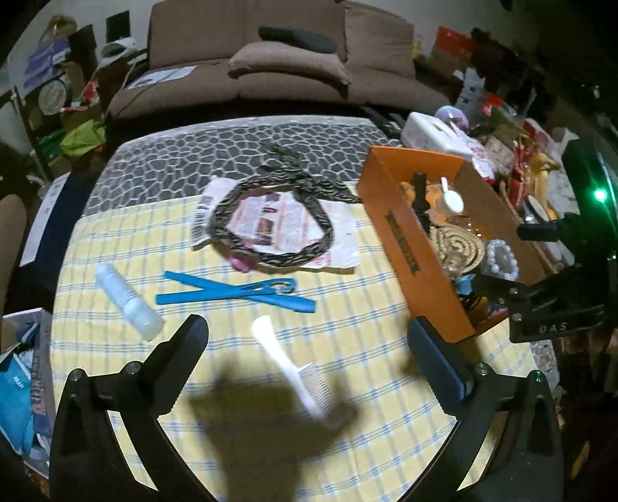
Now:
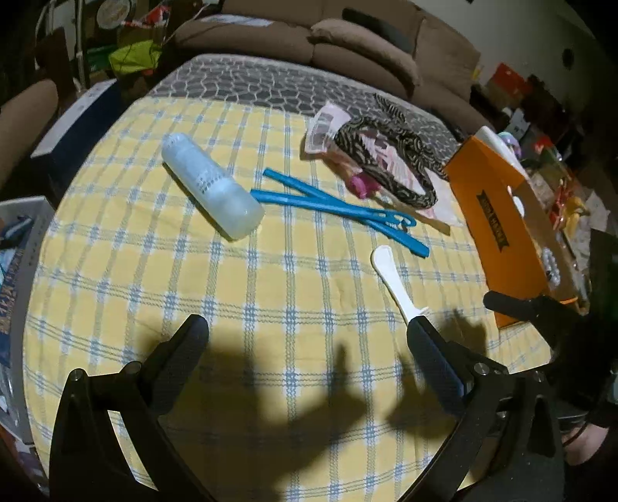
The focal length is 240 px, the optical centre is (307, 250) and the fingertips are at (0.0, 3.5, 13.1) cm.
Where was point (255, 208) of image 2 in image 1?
[154, 317]
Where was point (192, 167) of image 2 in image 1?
[113, 293]
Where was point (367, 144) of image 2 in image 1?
[248, 212]
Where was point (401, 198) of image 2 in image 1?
[275, 265]
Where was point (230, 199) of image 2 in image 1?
[137, 314]
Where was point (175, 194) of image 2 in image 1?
[114, 309]
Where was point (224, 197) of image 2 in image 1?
[132, 316]
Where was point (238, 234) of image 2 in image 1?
[150, 336]
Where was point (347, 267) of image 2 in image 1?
[227, 344]
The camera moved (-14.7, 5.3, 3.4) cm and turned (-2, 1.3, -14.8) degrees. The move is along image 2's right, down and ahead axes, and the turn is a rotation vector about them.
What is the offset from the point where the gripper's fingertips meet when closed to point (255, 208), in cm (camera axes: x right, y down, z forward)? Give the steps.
Same point in image 1: (154, 317)
Lens distortion: too large to triangulate
Depth ≈ 17.7 cm
Right of the camera = (x − centre x) × depth / focal length = (255 − 307) × 17.7 / 240 = -3.8 cm
Down from the camera = (y − centre y) × depth / focal length = (208 − 250) × 17.7 / 240 = -3.1 cm
Offset = (right, down, depth) − fingertips = (-3.8, -3.1, 17.7) − (0.0, 3.5, 13.1) = (-3.8, -6.6, 4.6) cm
Would closing now pinch that exact spot? no
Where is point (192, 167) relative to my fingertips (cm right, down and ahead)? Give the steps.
Same point in image 1: (113, 293)
Lens distortion: too large to triangulate
Depth ≈ 17.3 cm
Right of the camera ≈ -9.4 cm
Down from the camera ≈ -6.8 cm
Offset = (right, down, depth) − fingertips = (-9.4, -6.8, 17.3) − (0.0, 3.5, 13.1) = (-9.4, -10.3, 4.2) cm
Would closing now pinch that exact spot? no
